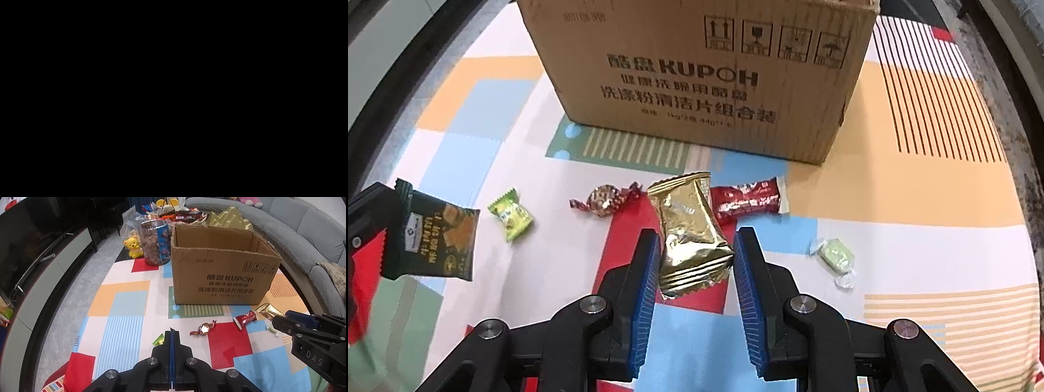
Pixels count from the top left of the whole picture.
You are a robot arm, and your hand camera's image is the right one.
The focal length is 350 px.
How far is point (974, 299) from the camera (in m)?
0.195
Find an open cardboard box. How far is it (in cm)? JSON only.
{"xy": [702, 71], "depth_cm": 22.0}
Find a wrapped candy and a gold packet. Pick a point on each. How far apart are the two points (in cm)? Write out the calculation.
Wrapped candy: pixel (836, 254), depth ≈ 22.7 cm
Gold packet: pixel (692, 236), depth ≈ 12.7 cm
Difference across the image ≈ 11.1 cm
Depth difference = 22.7 − 12.7 = 10.0 cm
Total distance = √(difference across the image² + depth difference²) = √(11.1² + 10.0²) = 14.9 cm
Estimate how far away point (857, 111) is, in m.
0.309
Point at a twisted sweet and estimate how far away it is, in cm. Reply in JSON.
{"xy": [607, 199], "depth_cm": 25.7}
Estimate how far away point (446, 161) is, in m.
0.314
